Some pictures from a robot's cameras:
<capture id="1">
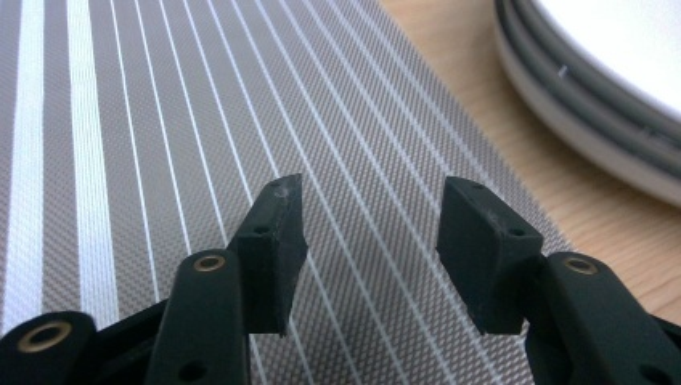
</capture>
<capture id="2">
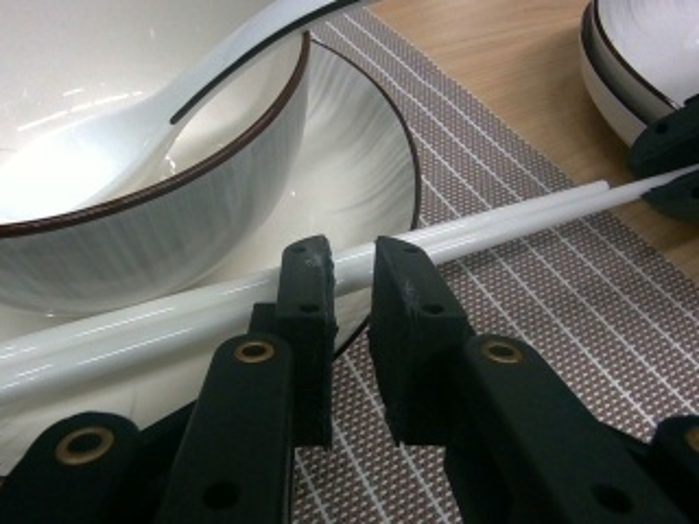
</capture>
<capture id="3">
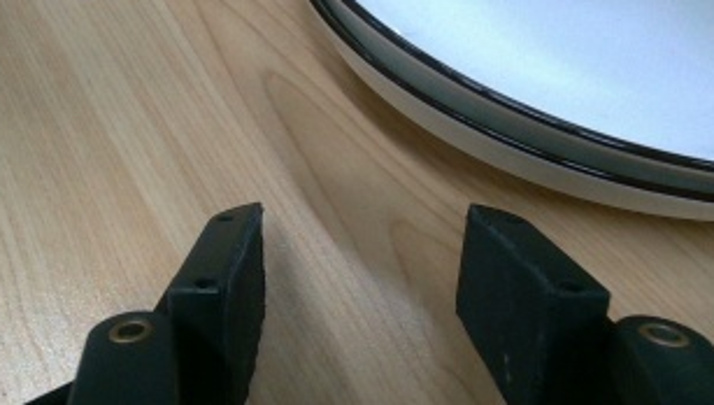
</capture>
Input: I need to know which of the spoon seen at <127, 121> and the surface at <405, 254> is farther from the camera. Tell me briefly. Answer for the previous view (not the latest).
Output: The spoon seen at <127, 121>, I'd say.
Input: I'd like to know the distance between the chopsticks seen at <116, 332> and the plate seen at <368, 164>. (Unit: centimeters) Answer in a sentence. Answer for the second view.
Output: The distance is about 10.1 centimetres.
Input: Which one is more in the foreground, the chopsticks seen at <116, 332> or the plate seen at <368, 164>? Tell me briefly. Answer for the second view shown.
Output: The chopsticks.
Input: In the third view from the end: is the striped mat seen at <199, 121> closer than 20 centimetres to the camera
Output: yes
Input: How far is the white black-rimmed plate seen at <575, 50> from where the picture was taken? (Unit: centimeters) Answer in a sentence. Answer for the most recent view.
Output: Its depth is about 14.1 centimetres.
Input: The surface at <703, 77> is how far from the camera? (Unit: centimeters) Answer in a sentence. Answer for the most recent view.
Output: It's roughly 13.7 centimetres from the lens.
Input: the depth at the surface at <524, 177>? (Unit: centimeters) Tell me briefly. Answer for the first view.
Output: 14.0 centimetres, roughly.
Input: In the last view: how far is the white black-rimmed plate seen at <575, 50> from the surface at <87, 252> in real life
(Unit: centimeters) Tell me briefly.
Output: Best guess: 13.4 centimetres.
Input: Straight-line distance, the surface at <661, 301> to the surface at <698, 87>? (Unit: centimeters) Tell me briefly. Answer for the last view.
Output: Just about 5.7 centimetres.
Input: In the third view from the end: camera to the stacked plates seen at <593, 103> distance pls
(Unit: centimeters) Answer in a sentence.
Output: It's roughly 10.7 centimetres from the lens.
